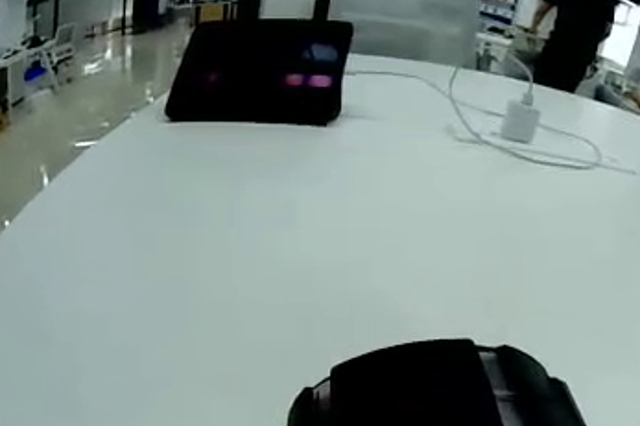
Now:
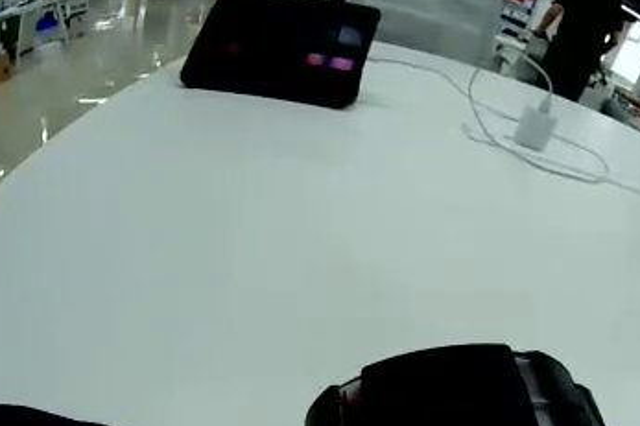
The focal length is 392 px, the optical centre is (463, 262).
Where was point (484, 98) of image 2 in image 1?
[466, 98]
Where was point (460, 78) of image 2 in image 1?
[440, 80]
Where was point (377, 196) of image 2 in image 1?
[362, 207]
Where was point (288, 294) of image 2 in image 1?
[277, 312]
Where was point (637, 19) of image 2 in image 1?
[620, 2]
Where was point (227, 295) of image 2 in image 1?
[218, 320]
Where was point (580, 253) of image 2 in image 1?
[574, 242]
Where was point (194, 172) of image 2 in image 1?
[182, 203]
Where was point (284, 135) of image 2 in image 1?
[269, 157]
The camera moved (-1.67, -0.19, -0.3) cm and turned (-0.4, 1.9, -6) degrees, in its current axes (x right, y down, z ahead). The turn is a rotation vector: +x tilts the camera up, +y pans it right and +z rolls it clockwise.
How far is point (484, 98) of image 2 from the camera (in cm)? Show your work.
In image 1: (466, 98)
Lens distortion: too large to triangulate
Estimated depth ≈ 70.2 cm
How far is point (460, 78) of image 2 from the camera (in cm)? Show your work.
In image 1: (440, 80)
Lens distortion: too large to triangulate
Estimated depth ≈ 79.3 cm
